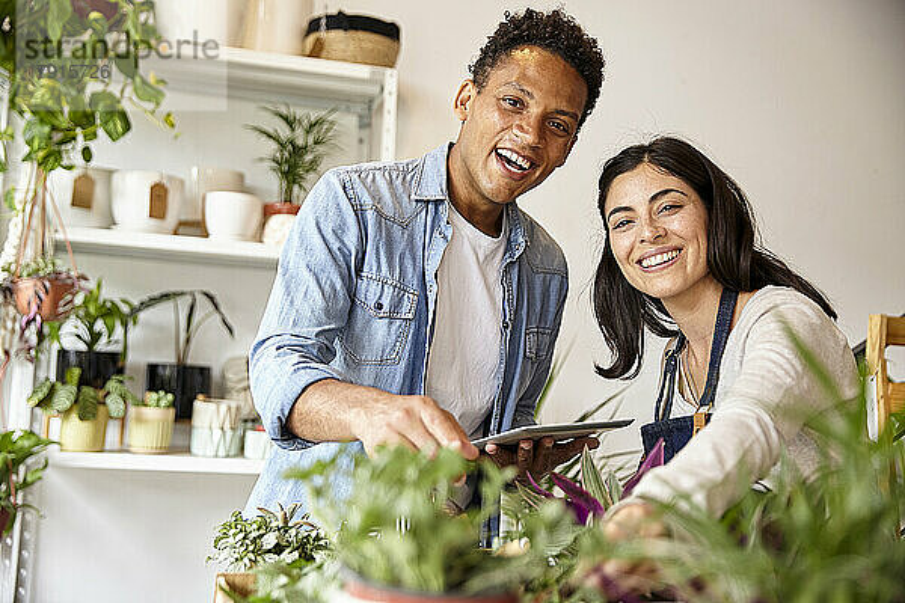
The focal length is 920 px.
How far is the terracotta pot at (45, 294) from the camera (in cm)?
192.8
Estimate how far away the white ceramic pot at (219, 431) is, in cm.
208.4
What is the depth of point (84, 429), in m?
2.006
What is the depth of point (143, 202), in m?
2.062
